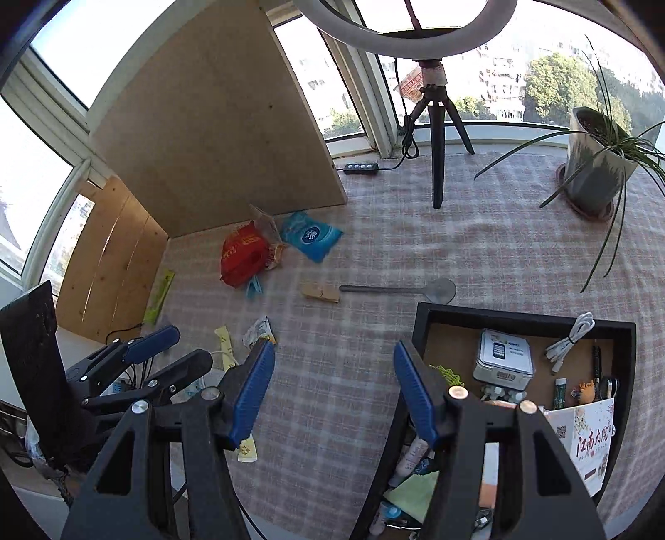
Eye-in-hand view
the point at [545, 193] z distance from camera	293 millimetres
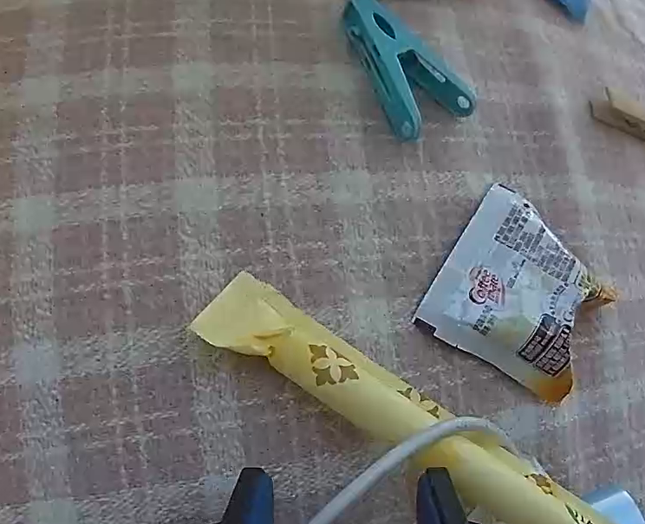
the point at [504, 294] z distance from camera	151 millimetres
